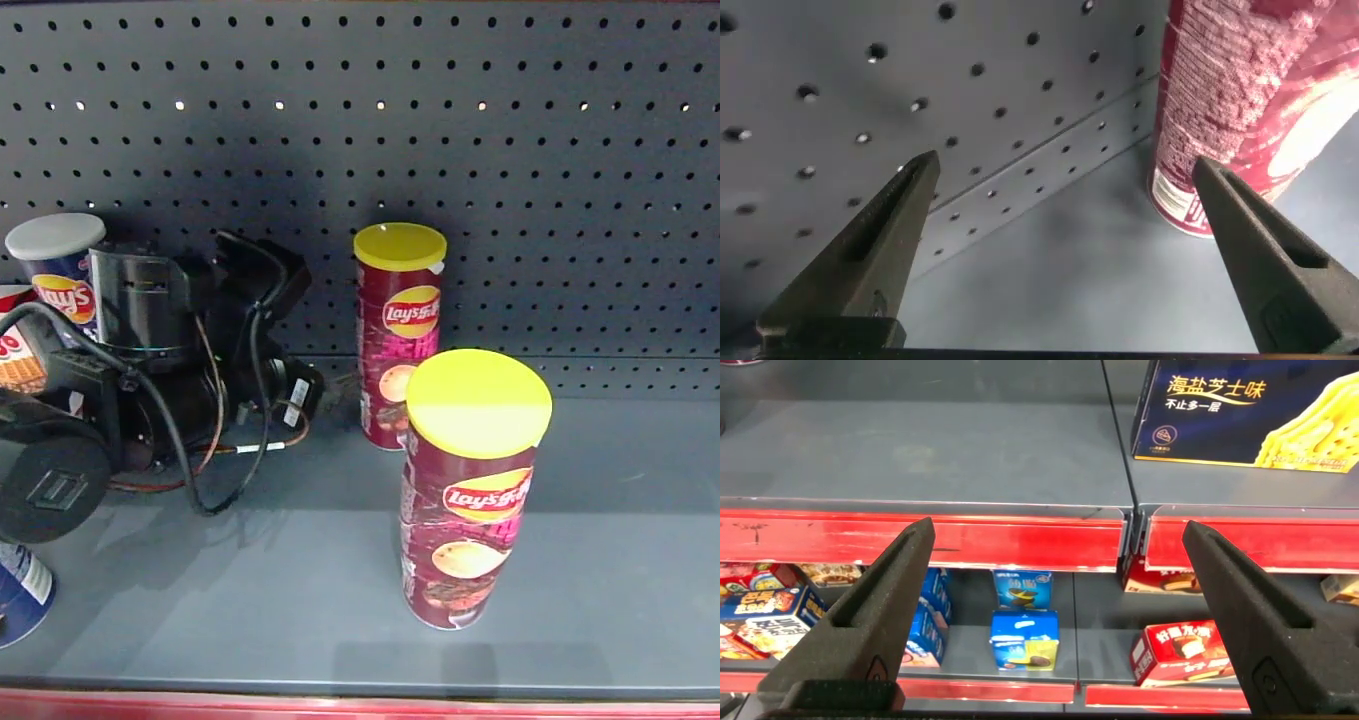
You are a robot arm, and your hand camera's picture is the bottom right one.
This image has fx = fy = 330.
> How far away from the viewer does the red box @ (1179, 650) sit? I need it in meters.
Roughly 0.473 m from the viewpoint.
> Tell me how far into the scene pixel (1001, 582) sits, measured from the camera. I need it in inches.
Looks like 22.5 in.
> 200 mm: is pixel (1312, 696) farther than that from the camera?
nope
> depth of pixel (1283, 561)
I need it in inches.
That's 9.4 in.
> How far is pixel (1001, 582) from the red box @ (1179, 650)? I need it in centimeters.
30.1 cm
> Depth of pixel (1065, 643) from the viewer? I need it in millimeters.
Estimated at 594 mm.
